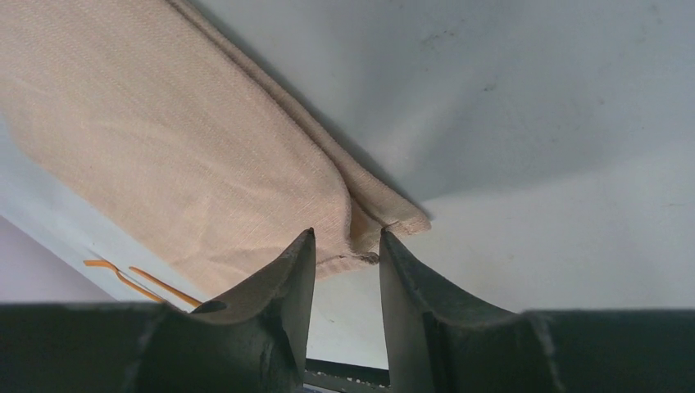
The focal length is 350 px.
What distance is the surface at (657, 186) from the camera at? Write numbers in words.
Ten centimetres.
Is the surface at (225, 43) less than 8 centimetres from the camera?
No.
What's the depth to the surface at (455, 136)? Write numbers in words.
Twelve centimetres.
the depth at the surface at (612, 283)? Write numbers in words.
Thirteen centimetres.
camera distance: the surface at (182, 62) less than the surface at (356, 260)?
Yes.
